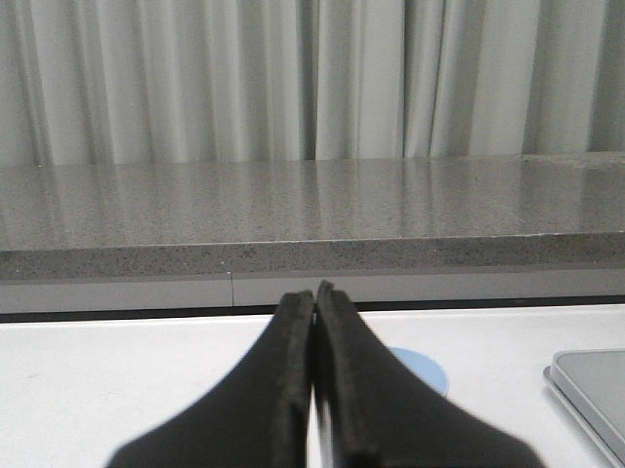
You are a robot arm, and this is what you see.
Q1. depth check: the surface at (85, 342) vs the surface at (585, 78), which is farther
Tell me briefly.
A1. Farther: the surface at (585, 78)

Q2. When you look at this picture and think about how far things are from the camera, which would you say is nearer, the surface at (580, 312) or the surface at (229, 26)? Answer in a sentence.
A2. It looks like the surface at (580, 312) is nearer.

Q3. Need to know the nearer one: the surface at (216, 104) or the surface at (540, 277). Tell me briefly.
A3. Looks like the surface at (540, 277).

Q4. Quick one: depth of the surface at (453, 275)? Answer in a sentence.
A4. The depth is 23.6 inches.

